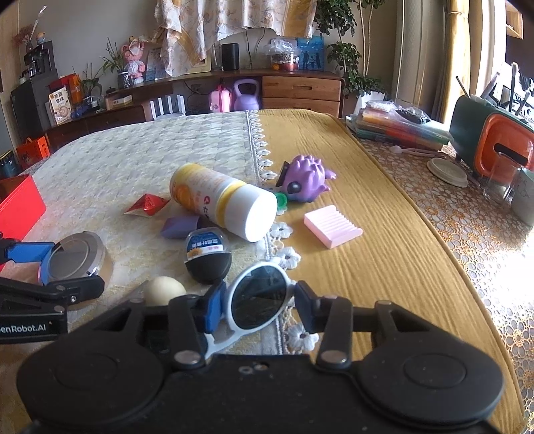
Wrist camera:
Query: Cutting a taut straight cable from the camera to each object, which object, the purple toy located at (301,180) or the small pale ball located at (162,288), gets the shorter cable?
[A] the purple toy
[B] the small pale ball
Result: [B] the small pale ball
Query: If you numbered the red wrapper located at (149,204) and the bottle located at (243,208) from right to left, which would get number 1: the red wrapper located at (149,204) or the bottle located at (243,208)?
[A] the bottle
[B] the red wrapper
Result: [A] the bottle
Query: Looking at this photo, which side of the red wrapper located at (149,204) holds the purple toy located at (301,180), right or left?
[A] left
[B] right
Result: [B] right
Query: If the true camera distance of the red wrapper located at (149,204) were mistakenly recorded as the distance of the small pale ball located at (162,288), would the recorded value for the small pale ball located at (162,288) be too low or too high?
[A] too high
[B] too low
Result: [A] too high
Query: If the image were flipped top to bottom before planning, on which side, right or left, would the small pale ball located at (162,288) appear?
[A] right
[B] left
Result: [B] left
